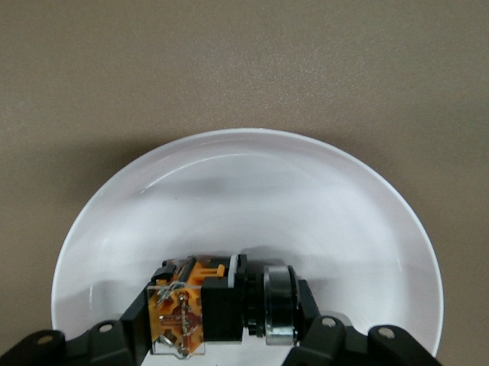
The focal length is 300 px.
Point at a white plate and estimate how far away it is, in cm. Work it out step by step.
Pixel: (263, 194)
Edges: (70, 229), (430, 244)
Size in the image = √((430 - 70)² + (244 - 229)²) = 360 px
True size ≈ 16.3 cm
Depth = focal length · true size / size in the image = 300 · 16.3 / 360 = 13.6 cm
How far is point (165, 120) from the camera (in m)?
0.141
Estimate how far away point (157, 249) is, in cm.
14.8
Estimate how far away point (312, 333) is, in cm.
10.4
